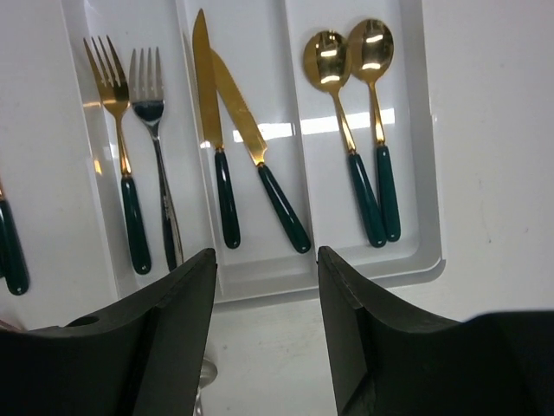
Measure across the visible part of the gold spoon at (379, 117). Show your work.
True size ≈ 18.3 cm
Edge pixels: (368, 19), (394, 240)
Size in pixels = √((394 − 368)² + (240 − 19)²) = 223 px
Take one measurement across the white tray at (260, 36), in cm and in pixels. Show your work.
True size ≈ 27.7 cm
Edge pixels: (92, 155), (431, 125)
Size in pixels = √((431 − 92)² + (155 − 125)²) = 340 px
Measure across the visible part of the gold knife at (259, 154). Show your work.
True size ≈ 18.2 cm
Edge pixels: (211, 54), (306, 251)
Size in pixels = √((306 − 211)² + (251 − 54)²) = 219 px
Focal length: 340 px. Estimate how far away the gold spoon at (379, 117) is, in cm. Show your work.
Distance = focal length × true size / size in pixels = 340 × 18.3 / 223 = 27.9 cm
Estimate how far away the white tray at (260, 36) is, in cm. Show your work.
Distance = focal length × true size / size in pixels = 340 × 27.7 / 340 = 27.7 cm
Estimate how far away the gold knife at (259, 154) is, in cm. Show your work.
Distance = focal length × true size / size in pixels = 340 × 18.2 / 219 = 28.3 cm
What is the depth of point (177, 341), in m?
0.091
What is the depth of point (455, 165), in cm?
30.8
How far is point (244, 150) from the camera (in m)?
0.291
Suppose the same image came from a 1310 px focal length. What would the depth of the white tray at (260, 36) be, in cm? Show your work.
Distance = focal length × true size / size in pixels = 1310 × 27.7 / 340 = 106.7 cm
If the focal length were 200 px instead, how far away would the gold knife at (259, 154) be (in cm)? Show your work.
Distance = focal length × true size / size in pixels = 200 × 18.2 / 219 = 16.6 cm
